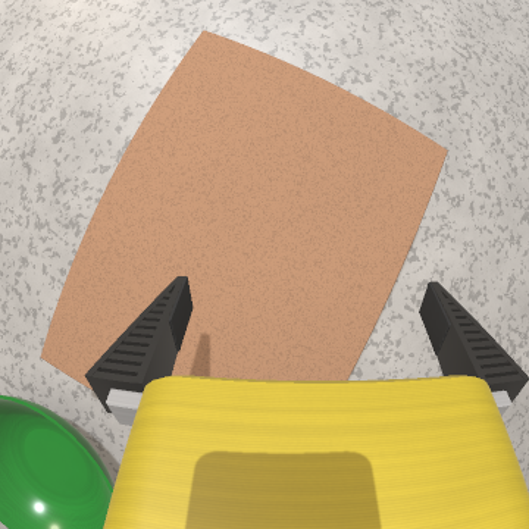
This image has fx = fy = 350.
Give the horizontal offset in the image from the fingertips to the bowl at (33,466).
Left: 24.7 cm
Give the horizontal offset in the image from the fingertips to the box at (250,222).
Left: 2.9 cm
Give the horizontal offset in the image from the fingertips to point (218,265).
Left: 4.6 cm
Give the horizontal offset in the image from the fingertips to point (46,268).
Left: 20.5 cm
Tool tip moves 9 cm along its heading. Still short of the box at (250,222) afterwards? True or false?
False
